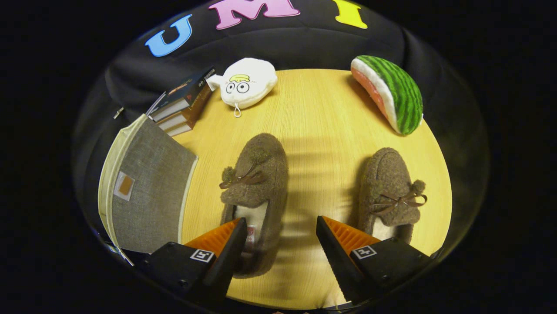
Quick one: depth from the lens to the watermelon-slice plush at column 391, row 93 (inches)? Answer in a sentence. The watermelon-slice plush at column 391, row 93 sits 7.5 in from the camera.
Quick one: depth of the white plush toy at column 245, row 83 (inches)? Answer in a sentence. The white plush toy at column 245, row 83 sits 11.3 in from the camera.
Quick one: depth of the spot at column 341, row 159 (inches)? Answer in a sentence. The spot at column 341, row 159 sits 9.5 in from the camera.
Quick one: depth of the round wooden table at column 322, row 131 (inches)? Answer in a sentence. The round wooden table at column 322, row 131 sits 11.0 in from the camera.
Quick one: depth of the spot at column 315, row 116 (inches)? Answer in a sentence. The spot at column 315, row 116 sits 12.0 in from the camera.
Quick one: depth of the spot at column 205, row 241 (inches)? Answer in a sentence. The spot at column 205, row 241 sits 3.4 in from the camera.
